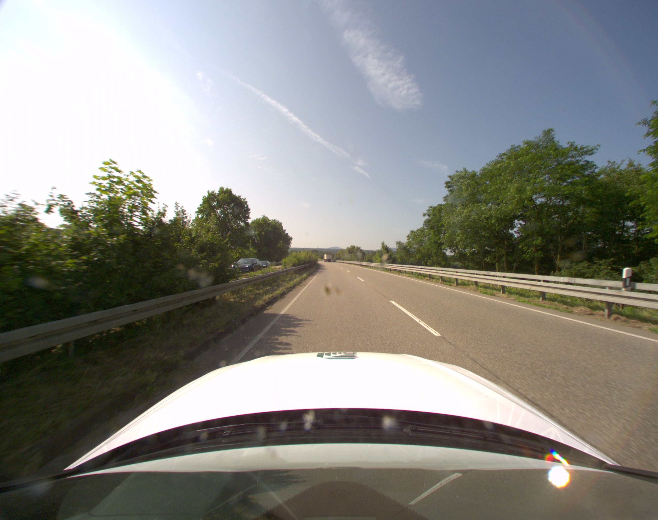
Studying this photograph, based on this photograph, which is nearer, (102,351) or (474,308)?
(102,351)

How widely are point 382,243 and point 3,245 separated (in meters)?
44.5

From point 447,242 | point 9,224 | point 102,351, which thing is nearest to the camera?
point 9,224

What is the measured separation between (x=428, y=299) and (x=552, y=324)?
12.6 ft

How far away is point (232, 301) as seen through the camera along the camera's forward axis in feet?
24.8

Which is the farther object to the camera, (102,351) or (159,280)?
(159,280)

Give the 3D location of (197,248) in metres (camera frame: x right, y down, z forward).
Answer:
(-3.24, -0.23, 5.87)

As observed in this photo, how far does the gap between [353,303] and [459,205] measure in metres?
25.8

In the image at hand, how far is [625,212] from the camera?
23.7 metres

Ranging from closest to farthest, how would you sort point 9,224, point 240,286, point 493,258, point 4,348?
point 4,348 → point 9,224 → point 240,286 → point 493,258

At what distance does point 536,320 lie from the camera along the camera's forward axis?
5832 millimetres

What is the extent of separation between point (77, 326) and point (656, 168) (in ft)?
78.3

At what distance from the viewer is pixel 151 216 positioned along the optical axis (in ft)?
15.4

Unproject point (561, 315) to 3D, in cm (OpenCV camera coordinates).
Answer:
(581, 144, 627)

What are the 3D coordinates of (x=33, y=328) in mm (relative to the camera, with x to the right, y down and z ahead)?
(-3132, 721, 2566)

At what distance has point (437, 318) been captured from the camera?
6.21 meters

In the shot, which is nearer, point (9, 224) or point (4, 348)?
point (4, 348)

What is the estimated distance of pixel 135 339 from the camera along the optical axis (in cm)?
404

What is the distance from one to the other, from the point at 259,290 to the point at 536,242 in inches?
950

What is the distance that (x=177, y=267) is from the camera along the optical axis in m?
4.58

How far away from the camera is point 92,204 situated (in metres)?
4.15

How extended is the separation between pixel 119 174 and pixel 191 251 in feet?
6.20

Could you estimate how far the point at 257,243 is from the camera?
77.5 m
